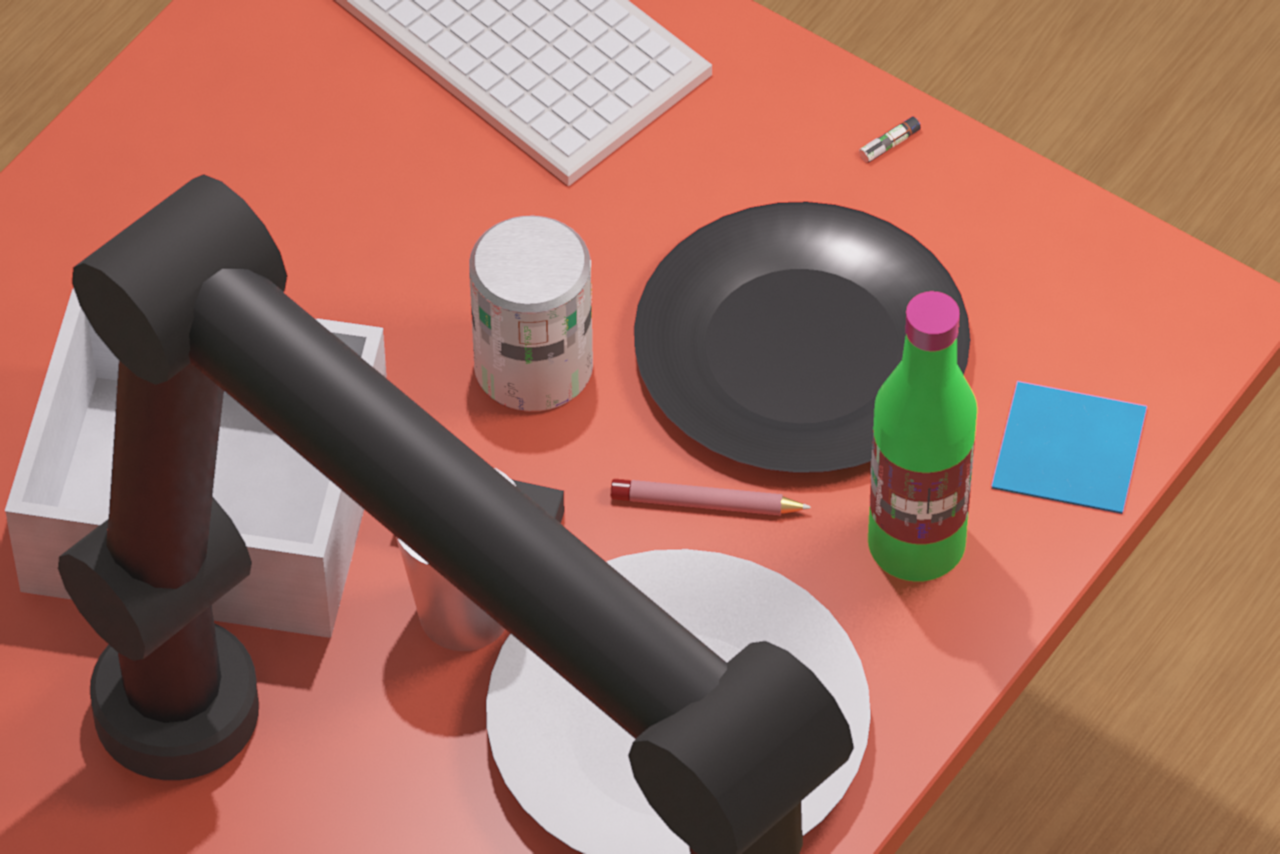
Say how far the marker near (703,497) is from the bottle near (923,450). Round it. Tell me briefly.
Just about 0.2 meters.
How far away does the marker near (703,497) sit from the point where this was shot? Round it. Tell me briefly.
3.0 meters.
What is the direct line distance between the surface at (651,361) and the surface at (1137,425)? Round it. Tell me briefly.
About 0.3 meters apart.
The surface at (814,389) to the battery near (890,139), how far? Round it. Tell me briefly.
The distance is about 0.2 meters.
